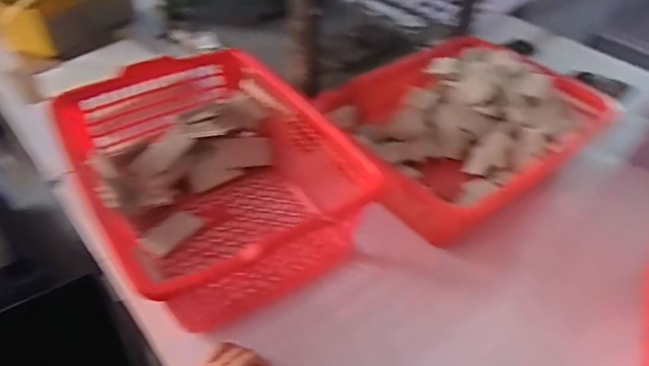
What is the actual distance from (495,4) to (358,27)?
552 millimetres

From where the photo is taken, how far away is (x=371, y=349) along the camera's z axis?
0.644 metres

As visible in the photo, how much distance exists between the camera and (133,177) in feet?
2.616

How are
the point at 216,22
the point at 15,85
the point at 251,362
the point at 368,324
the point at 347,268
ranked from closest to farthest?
1. the point at 251,362
2. the point at 368,324
3. the point at 347,268
4. the point at 15,85
5. the point at 216,22

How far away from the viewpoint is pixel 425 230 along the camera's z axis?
74.5 centimetres

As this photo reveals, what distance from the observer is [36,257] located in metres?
1.548

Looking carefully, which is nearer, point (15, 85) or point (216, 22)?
point (15, 85)

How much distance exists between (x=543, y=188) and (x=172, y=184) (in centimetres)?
65.6

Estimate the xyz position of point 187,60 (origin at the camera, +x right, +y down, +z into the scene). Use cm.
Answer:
(-24.5, -21.8, 87.9)

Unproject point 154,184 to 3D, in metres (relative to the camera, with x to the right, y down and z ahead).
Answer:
(-0.282, 0.002, 0.815)

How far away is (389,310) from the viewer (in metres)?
0.694

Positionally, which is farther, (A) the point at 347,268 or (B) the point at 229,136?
(B) the point at 229,136

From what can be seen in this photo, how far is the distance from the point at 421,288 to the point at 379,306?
69 mm

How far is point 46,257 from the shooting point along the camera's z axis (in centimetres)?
155.8

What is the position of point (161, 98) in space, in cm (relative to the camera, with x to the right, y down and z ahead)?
(-29.3, -15.2, 88.4)

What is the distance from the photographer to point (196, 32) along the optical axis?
1.180 m

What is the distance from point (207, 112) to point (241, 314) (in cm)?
37.7

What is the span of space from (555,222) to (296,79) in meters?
0.515

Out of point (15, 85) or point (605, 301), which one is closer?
point (605, 301)

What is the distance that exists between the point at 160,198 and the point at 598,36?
1504mm

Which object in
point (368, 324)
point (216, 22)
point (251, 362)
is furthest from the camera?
point (216, 22)

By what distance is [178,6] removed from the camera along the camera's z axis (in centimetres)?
126.3

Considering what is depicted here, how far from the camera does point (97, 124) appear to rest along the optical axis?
83.7 cm
